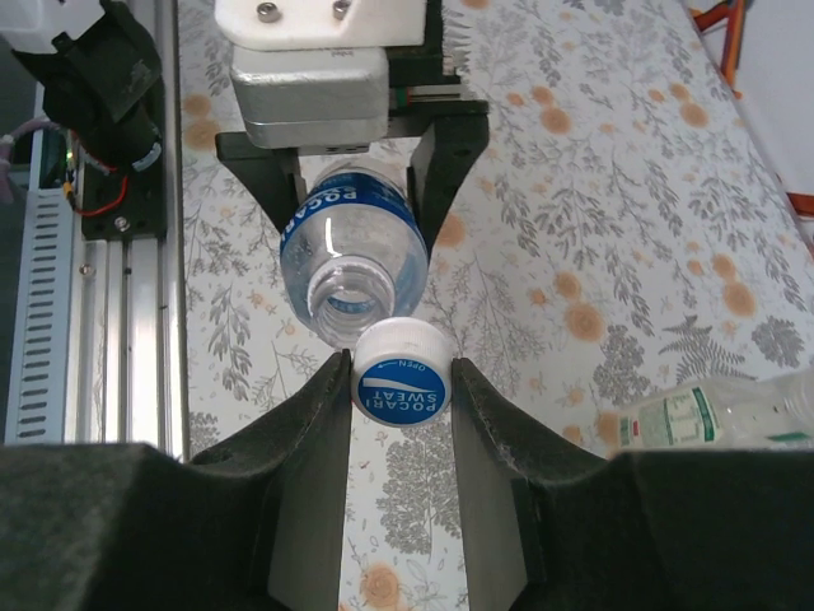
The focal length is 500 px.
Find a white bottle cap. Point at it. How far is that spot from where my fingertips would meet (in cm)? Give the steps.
Where the fingertips would meet: at (403, 368), depth ≈ 14.9 cm
White bottle cap: at (402, 362), depth ≈ 13.8 cm
Ahead = object depth - fingertip depth = 13.8 - 14.9 = -1.1 cm
Right of the fingertips ≈ 0.0 cm
Down from the fingertips ≈ -0.3 cm
Total distance = sqrt(ahead^2 + right^2 + down^2) = sqrt((-1.1)^2 + 0.0^2 + (-0.3)^2) = 1.1 cm
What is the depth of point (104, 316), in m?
0.433
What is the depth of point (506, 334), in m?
0.489
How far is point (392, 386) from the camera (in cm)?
14.1
